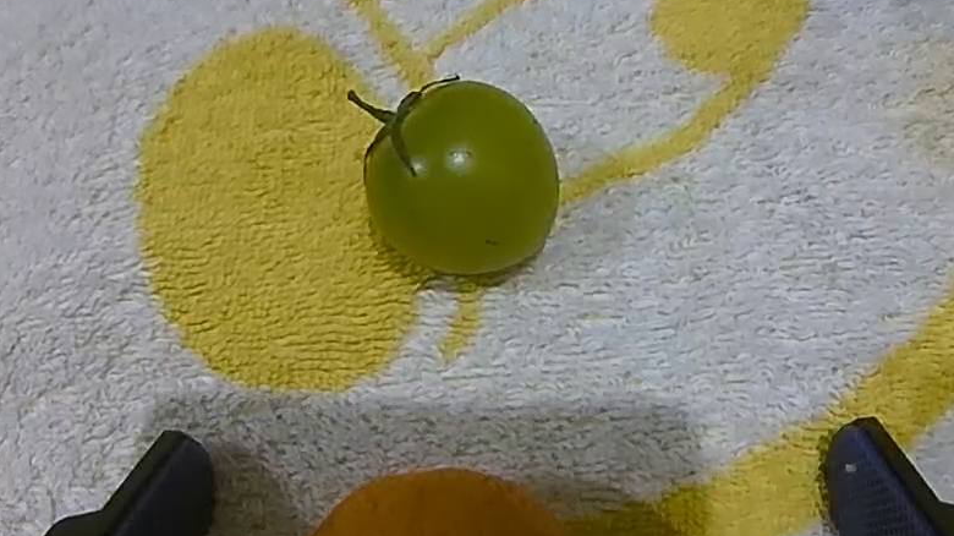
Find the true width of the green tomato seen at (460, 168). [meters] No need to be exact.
0.03

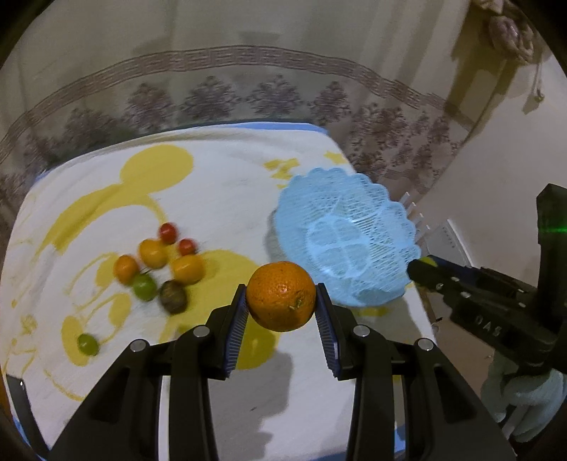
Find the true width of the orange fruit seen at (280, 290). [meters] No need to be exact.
0.04

